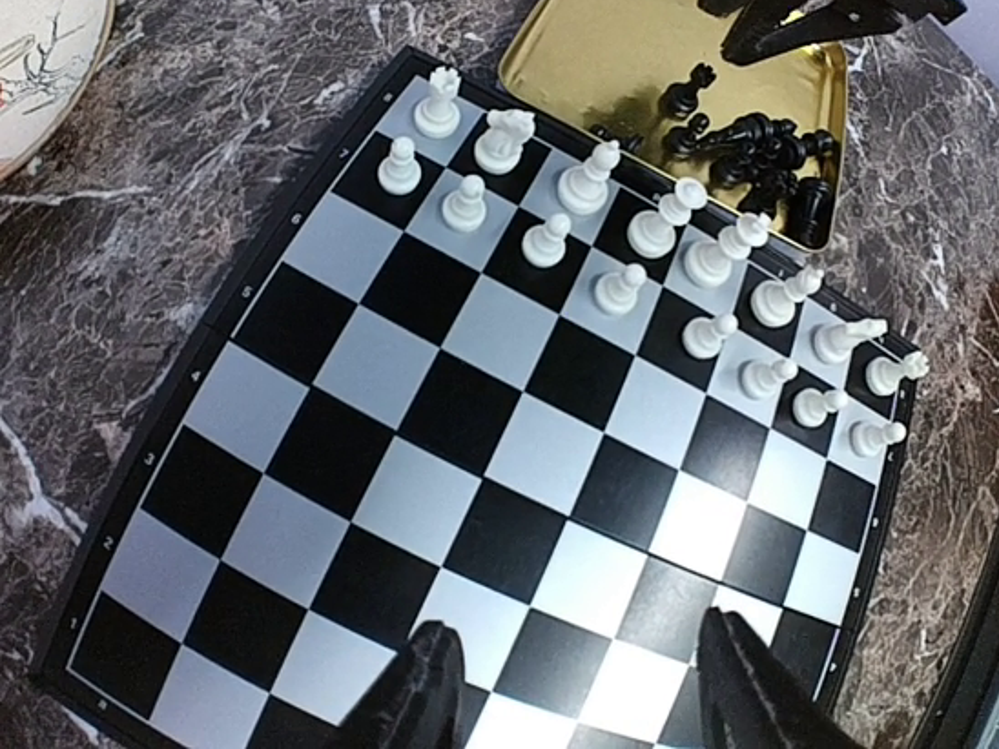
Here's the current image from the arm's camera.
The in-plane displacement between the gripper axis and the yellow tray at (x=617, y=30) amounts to 2 cm right and 10 cm up.
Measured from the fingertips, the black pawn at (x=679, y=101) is 26 cm away.
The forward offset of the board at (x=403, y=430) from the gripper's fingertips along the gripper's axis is 10 cm.
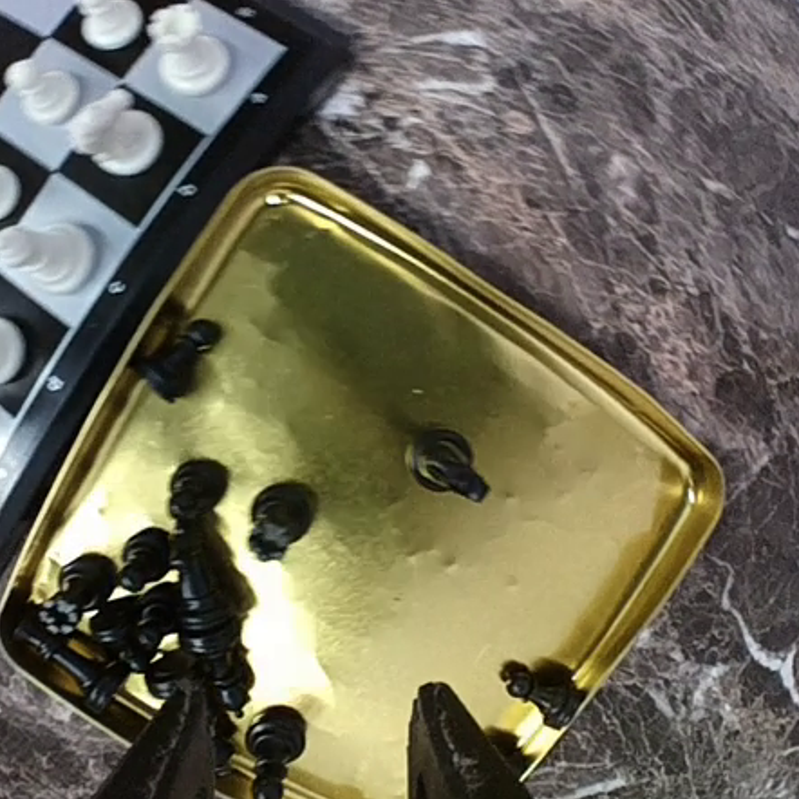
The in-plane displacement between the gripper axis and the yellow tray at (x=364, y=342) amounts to 1 cm right and 3 cm up.
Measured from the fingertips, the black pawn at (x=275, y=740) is 10 cm away.
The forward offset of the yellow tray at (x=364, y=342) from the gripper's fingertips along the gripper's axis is 10 cm.
